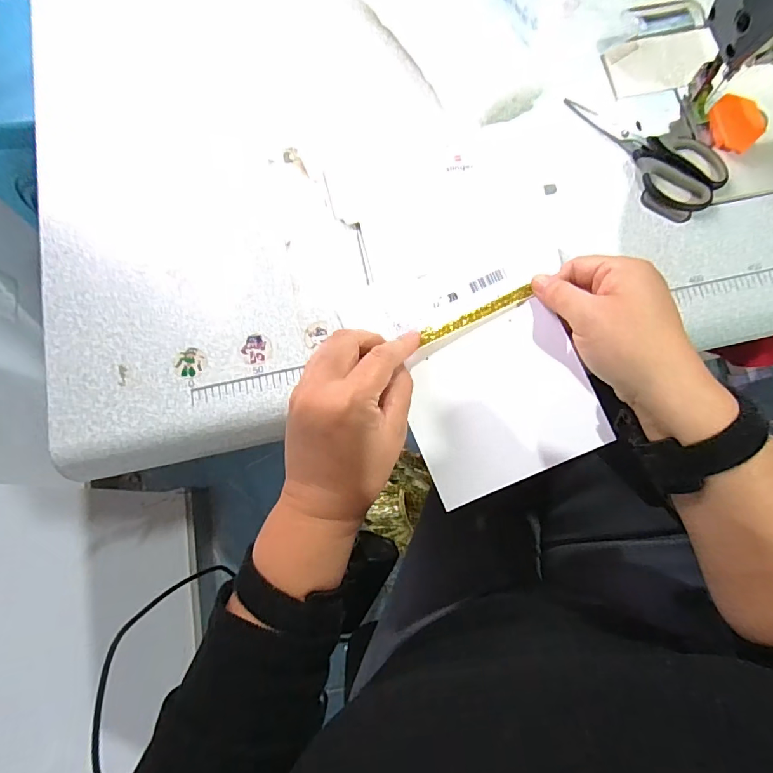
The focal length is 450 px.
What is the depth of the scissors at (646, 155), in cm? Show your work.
Opposite edges: (579, 103), (672, 222)
Physical size parallel to the image plane ≈ 12.9 cm
Size in the image = √((672 − 579)² + (222 − 103)²) = 151 px
Distance = focal length × physical size ÷ size in the image = 450 × 12.9 ÷ 151 = 38.4 cm
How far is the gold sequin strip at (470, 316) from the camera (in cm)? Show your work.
Opposite edges: (419, 340), (532, 290)
Physical size parallel to the image plane ≈ 9.0 cm
Size in the image = √((532 − 419)² + (340 − 290)²) = 124 px
Distance = focal length × physical size ÷ size in the image = 450 × 9.0 ÷ 124 = 32.7 cm
